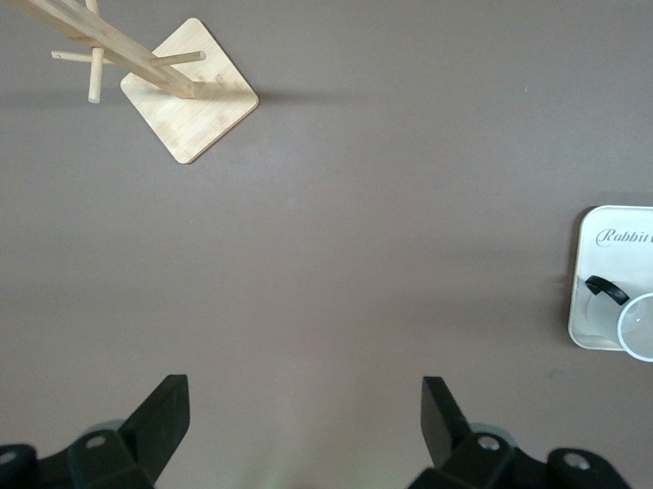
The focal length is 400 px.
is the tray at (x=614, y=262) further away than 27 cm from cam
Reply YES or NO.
YES

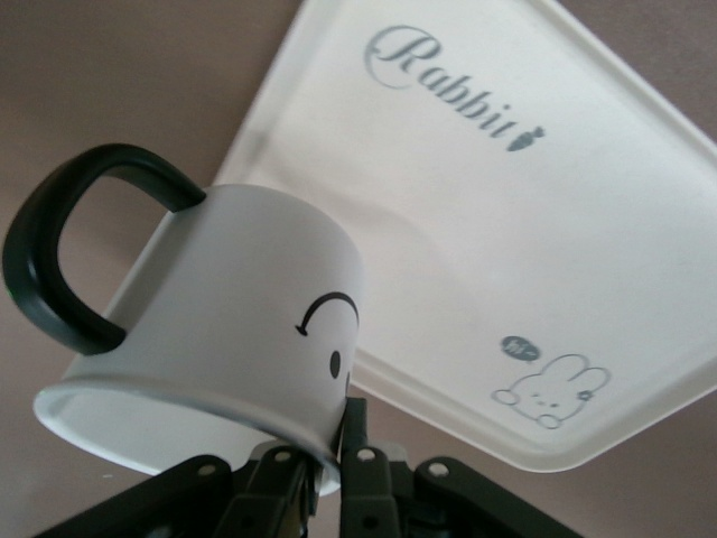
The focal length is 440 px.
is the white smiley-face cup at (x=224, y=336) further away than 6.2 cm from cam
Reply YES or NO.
YES

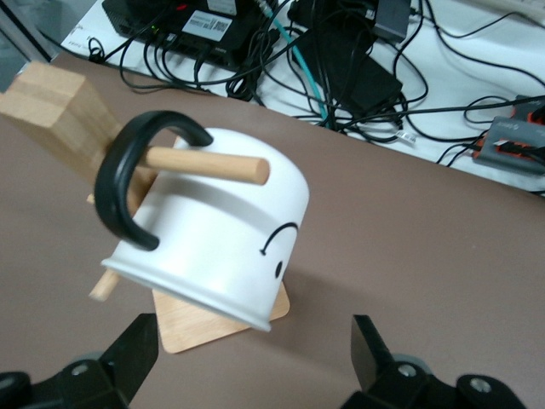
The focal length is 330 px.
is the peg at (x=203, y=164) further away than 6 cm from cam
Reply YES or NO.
YES

